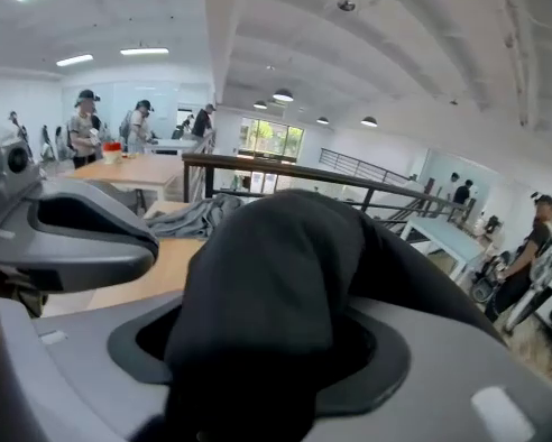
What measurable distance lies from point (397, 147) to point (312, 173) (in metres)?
6.506

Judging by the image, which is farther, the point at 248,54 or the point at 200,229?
the point at 248,54

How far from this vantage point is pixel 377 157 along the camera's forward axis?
20.873 ft

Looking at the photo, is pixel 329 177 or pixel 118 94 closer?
pixel 329 177

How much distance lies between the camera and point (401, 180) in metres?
5.606

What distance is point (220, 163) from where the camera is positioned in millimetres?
972

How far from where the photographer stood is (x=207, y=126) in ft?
11.708

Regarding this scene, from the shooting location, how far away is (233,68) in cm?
461.2

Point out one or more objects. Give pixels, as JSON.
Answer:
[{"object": "black garment", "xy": [272, 285]}]

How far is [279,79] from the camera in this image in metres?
5.219

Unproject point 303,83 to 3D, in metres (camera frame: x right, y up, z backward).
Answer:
(1.211, 5.209, -5.375)

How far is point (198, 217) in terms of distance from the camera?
728mm

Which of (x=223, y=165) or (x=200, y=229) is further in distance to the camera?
(x=223, y=165)

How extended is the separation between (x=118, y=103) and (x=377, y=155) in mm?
9668

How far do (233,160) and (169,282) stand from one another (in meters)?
0.790

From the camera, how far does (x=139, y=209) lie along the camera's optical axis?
134.1 cm

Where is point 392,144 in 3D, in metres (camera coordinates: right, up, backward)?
(4.578, 2.841, -5.672)

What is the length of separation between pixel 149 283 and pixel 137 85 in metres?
6.316
